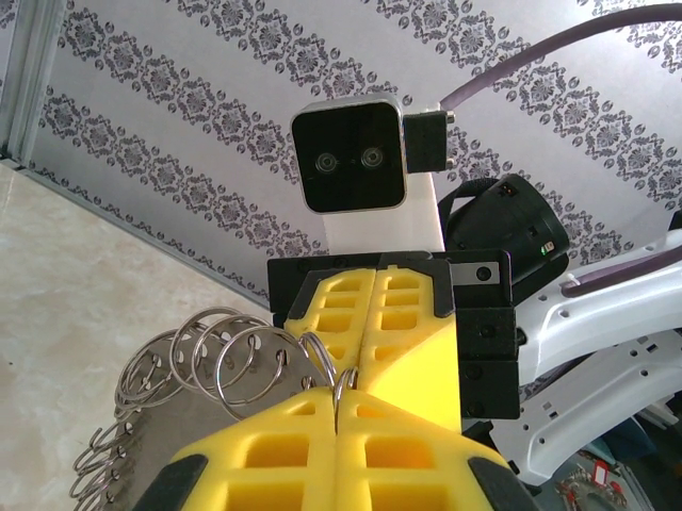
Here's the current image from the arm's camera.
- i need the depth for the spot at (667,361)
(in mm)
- ~359mm
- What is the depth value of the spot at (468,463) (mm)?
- ~62mm
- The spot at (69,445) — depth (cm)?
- ~36.1cm
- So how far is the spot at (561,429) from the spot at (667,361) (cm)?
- ~11.0cm
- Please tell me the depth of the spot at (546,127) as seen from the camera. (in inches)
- ~23.3in
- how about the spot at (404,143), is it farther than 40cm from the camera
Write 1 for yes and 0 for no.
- 0
